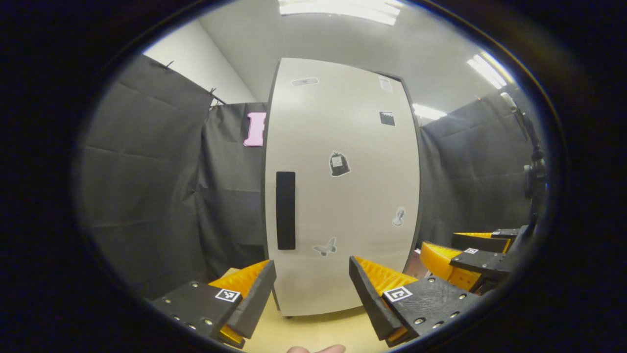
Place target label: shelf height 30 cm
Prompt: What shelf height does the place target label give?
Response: 30 cm

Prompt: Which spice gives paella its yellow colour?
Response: Saffron

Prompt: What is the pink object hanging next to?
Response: The pink object is next to the upper left edge of the white door, in front of the black curtain.

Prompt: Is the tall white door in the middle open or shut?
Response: The white door looks shut.

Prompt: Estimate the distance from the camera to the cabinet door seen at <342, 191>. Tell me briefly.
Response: Around 283 mm.

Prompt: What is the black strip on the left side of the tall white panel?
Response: It is a dark vertical strip that looks like a door handle.

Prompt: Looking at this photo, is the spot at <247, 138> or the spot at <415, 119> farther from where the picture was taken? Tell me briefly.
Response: The spot at <247, 138> is further away.

